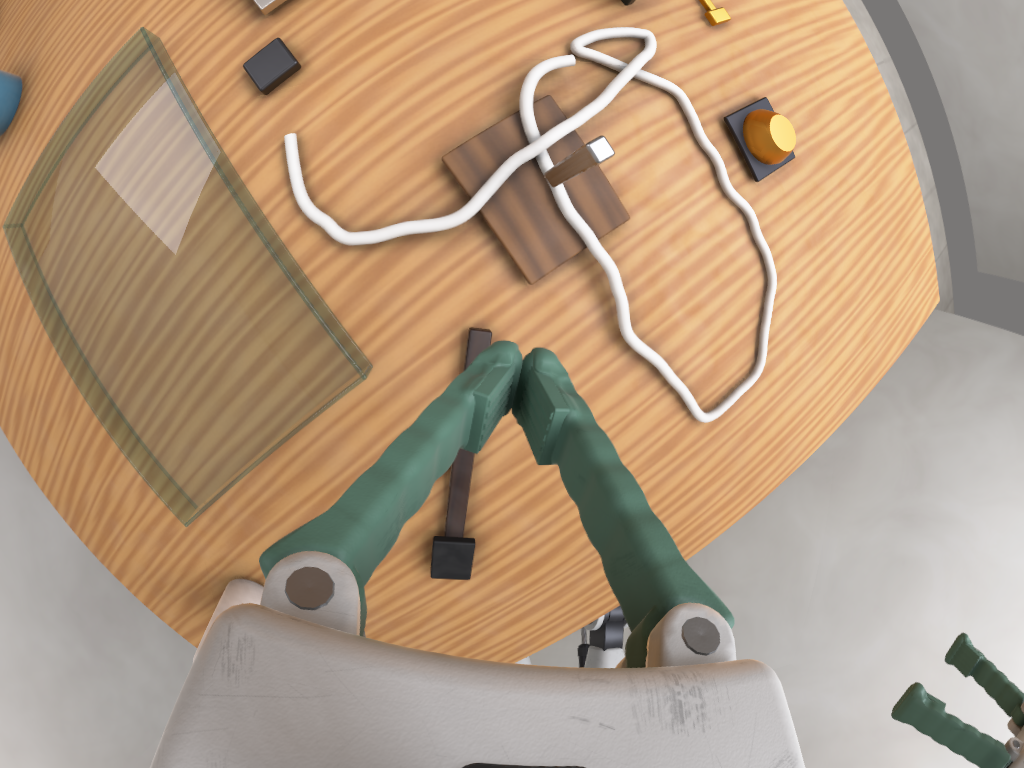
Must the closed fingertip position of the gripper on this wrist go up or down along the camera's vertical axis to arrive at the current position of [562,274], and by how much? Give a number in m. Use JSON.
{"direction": "up", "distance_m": 0.085}

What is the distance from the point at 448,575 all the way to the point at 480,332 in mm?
237

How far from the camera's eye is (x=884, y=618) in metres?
0.72

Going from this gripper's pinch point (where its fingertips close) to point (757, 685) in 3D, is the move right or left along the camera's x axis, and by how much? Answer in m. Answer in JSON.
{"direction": "right", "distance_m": 0.039}

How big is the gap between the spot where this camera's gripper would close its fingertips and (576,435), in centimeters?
5.3

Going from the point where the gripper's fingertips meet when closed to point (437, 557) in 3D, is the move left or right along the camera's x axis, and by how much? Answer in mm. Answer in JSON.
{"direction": "left", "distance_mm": 73}

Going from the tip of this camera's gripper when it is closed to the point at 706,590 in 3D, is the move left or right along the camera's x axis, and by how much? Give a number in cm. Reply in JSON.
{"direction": "right", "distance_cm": 4.3}

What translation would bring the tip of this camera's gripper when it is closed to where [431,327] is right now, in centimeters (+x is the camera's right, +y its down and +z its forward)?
(-6.6, -4.1, 14.2)

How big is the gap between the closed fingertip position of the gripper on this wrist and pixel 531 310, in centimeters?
16.2

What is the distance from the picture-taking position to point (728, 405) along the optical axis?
0.38 m

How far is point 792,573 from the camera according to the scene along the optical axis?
106.9 cm

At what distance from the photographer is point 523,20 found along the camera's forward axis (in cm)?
24.8

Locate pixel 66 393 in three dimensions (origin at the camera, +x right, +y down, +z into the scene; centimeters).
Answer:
(-48.8, 1.0, 26.3)

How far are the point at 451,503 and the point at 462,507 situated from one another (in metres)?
0.01

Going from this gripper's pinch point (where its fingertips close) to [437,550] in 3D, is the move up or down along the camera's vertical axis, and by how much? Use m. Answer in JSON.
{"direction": "down", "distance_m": 0.158}

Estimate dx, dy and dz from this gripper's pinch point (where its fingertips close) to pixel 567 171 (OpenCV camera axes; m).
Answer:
(0.029, -0.116, 0.033)

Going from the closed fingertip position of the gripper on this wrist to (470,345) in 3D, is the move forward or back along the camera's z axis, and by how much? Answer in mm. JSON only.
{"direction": "forward", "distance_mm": 140}

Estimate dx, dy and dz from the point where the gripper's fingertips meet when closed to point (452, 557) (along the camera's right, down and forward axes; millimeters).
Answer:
(-59, 167, 189)

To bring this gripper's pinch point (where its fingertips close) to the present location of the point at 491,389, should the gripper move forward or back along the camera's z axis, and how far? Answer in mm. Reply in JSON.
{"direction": "back", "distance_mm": 39}
